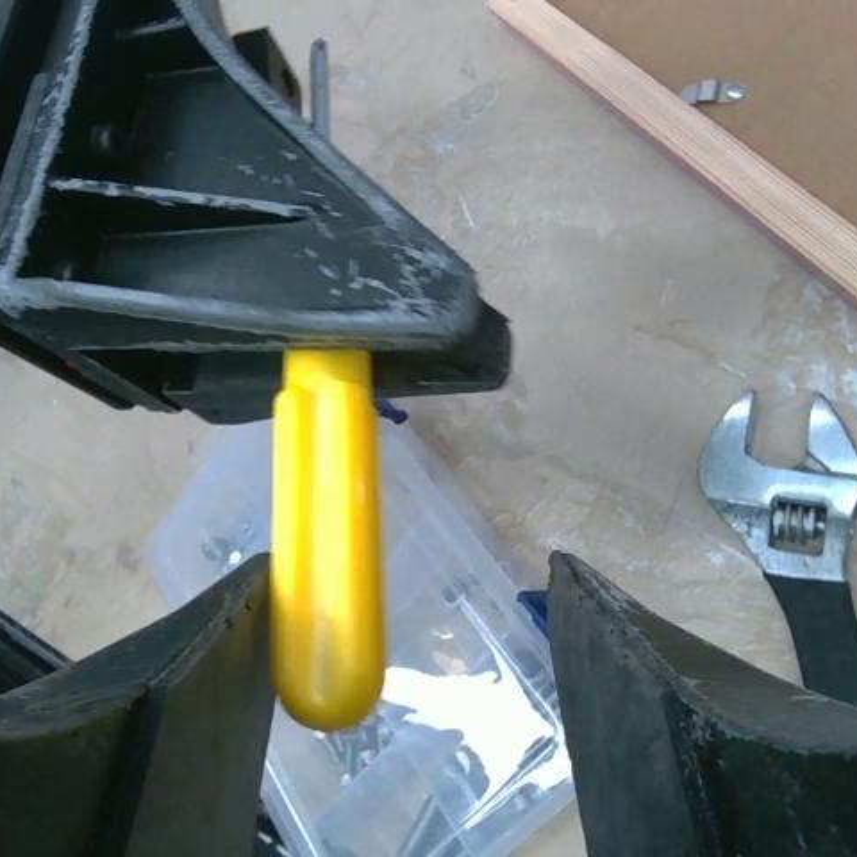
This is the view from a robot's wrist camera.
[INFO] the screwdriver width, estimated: 17 mm
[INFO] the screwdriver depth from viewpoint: 123 mm
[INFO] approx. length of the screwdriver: 63 mm
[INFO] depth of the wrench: 239 mm
